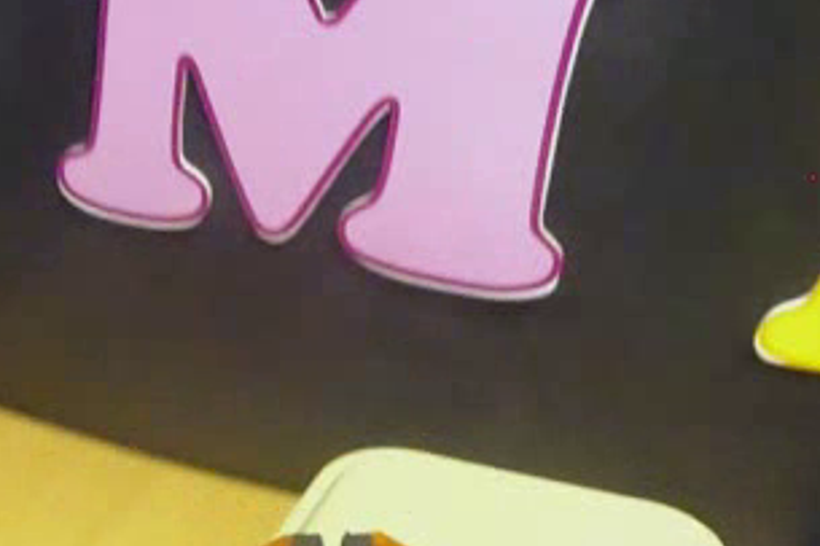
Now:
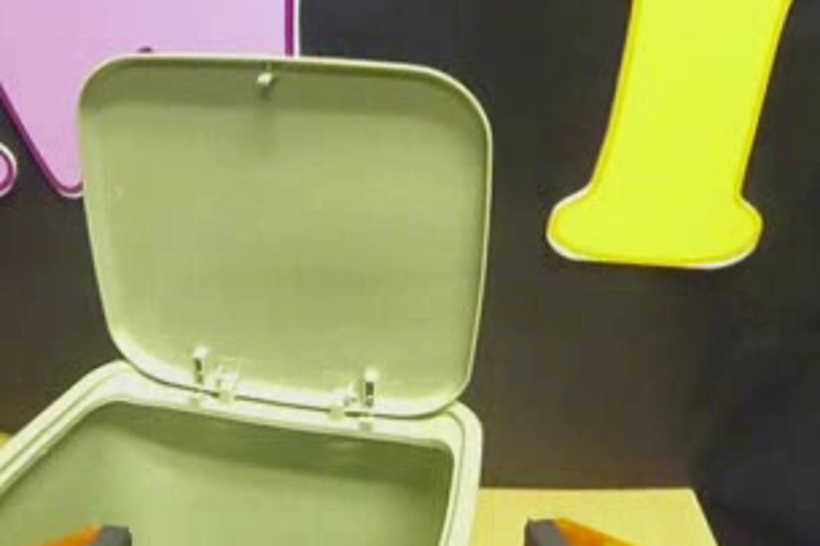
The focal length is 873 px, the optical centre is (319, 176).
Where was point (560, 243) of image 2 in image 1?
[764, 345]
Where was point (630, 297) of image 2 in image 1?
[806, 396]
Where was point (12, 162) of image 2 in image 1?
[208, 193]
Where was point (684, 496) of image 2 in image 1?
out of view
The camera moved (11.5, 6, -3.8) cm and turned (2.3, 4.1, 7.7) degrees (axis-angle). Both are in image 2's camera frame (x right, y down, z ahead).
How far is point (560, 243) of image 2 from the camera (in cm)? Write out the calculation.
Same point in image 1: (764, 345)
Lens distortion: too large to triangulate
Depth by eye ~ 59.3 cm
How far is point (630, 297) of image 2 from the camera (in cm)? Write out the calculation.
Same point in image 1: (806, 396)
Lens distortion: too large to triangulate
Depth by eye ~ 60.4 cm
